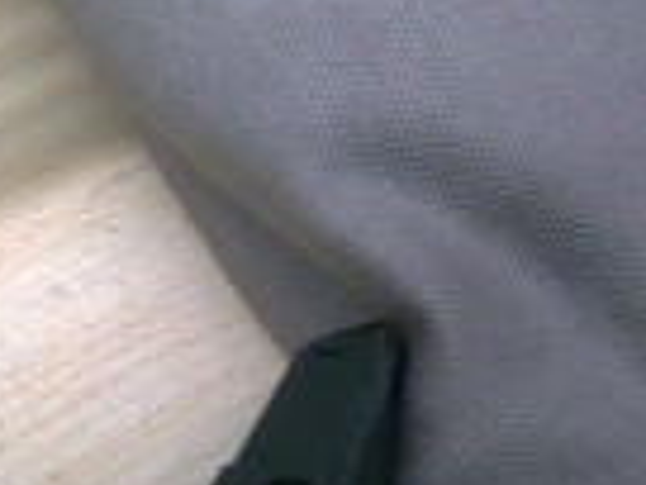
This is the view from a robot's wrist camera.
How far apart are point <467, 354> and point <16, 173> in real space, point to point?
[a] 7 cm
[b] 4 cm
[a]
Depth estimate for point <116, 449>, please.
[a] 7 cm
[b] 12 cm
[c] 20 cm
[b]
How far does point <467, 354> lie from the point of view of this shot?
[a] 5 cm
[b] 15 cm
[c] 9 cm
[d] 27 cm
[c]
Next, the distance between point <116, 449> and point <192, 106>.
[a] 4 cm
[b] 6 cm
[a]
